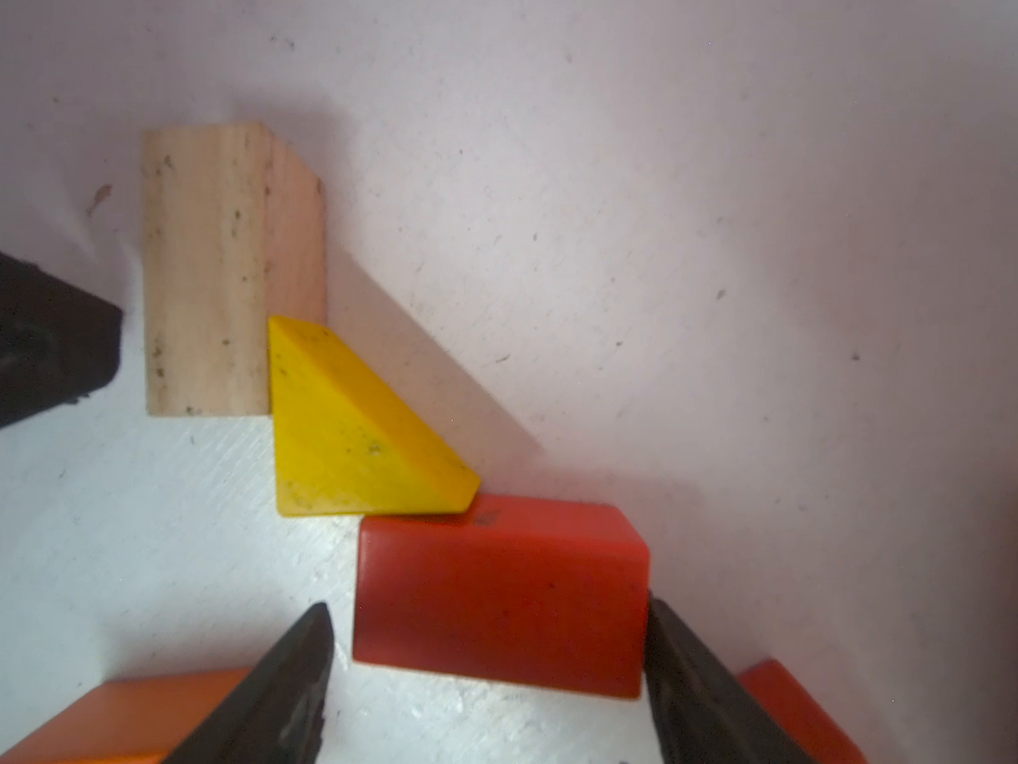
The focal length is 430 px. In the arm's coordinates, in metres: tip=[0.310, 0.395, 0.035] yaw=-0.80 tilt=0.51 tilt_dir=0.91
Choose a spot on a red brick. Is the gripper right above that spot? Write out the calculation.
Red brick: pixel (502, 596)
Going straight down, the gripper lands at: (496, 626)
Gap right in the picture ≈ 0.001 m
Gap up in the picture ≈ 0.010 m
Picture right, in the arm's axes = (cos(yaw), sin(yaw)) = (cos(-0.80), sin(-0.80)) = (0.697, -0.717)
Picture up, in the arm's axes = (-sin(yaw), cos(yaw)) = (0.717, 0.697)
Move = gap right * picture right + gap up * picture up = 0.001 * (0.697, -0.717) + 0.010 * (0.717, 0.697) = (0.008, 0.006) m
Target = tip + move = (0.310, 0.395) + (0.008, 0.006) = (0.318, 0.401) m
Distance to move = sqrt(0.008^2 + 0.006^2) = 0.010 m
Lined up (within 0.02 m)? 0.010 < 0.02, so yes
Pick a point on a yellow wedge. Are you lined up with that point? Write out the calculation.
Yellow wedge: pixel (350, 437)
Going straight down, the gripper lands at: (496, 626)
Gap right in the picture ≈ -0.031 m
Gap up in the picture ≈ 0.040 m
Picture right, in the arm's axes = (cos(yaw), sin(yaw)) = (cos(-0.80), sin(-0.80)) = (0.697, -0.717)
Picture up, in the arm's axes = (-sin(yaw), cos(yaw)) = (0.717, 0.697)
Move = gap right * picture right + gap up * picture up = -0.031 * (0.697, -0.717) + 0.040 * (0.717, 0.697) = (0.007, 0.050) m
Target = tip + move = (0.310, 0.395) + (0.007, 0.050) = (0.317, 0.445) m
Distance to move = sqrt(0.007^2 + 0.050^2) = 0.050 m
Lined up (within 0.02 m)? 0.050 >= 0.02, so no
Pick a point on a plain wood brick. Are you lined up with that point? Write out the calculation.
Plain wood brick: pixel (204, 272)
Going straight down, the gripper lands at: (496, 626)
Gap right in the picture ≈ -0.063 m
Gap up in the picture ≈ 0.072 m
Picture right, in the arm's axes = (cos(yaw), sin(yaw)) = (cos(-0.80), sin(-0.80)) = (0.697, -0.717)
Picture up, in the arm's axes = (-sin(yaw), cos(yaw)) = (0.717, 0.697)
Move = gap right * picture right + gap up * picture up = -0.063 * (0.697, -0.717) + 0.072 * (0.717, 0.697) = (0.008, 0.095) m
Target = tip + move = (0.310, 0.395) + (0.008, 0.095) = (0.318, 0.490) m
Distance to move = sqrt(0.008^2 + 0.095^2) = 0.095 m
Lined up (within 0.02 m)? 0.095 >= 0.02, so no
